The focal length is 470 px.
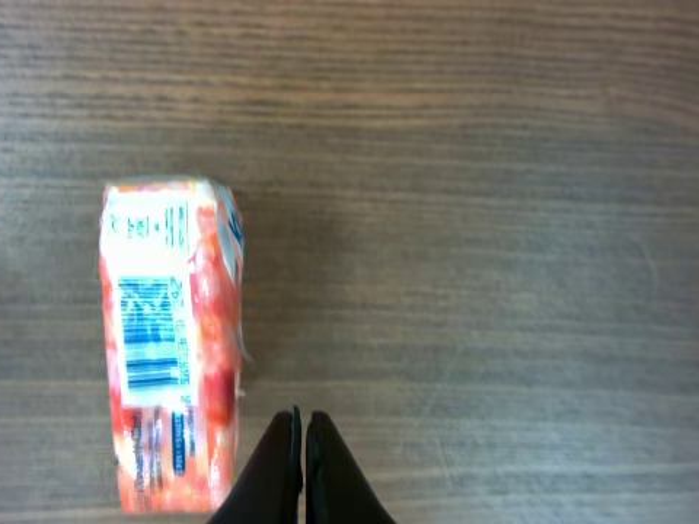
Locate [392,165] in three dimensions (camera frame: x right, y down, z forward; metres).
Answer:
(0.013, -0.031, 0.152)

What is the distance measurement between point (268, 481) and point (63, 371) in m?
0.114

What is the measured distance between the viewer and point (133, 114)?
0.136 meters

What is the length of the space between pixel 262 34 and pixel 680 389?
0.191m

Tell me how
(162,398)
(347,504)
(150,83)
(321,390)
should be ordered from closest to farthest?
(347,504) < (162,398) < (150,83) < (321,390)

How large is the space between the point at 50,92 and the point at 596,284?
0.613 feet

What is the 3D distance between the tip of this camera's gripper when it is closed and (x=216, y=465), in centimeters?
2.2

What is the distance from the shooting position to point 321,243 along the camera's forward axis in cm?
15.2

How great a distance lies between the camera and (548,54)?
0.155m

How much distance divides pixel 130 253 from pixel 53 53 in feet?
0.277

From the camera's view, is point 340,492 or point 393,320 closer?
point 340,492

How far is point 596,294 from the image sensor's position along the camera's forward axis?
0.562 ft

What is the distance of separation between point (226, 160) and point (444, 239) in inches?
2.94

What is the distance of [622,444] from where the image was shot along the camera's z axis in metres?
0.183

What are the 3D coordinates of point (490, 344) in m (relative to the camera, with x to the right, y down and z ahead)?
(0.048, 0.028, 0.168)

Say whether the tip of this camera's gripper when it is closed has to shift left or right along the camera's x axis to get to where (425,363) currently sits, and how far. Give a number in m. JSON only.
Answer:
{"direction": "right", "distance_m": 0.035}

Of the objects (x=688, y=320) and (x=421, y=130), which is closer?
(x=421, y=130)

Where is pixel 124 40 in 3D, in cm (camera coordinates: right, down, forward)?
(-6.6, -6.6, 13.3)

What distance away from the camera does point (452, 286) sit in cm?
16.2

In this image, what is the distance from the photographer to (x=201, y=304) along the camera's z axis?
0.093 metres

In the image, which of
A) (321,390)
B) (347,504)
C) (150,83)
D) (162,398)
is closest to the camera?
(347,504)

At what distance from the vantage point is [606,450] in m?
0.182

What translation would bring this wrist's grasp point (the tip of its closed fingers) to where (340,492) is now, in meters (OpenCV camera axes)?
(0.008, -0.004, -0.032)

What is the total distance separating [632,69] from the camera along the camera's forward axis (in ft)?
0.528

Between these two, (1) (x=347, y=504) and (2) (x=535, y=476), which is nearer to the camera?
(1) (x=347, y=504)

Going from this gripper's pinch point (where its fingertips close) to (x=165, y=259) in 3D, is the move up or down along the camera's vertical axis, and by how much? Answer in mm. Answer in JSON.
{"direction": "up", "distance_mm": 35}

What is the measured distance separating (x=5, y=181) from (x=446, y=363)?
15.3 cm
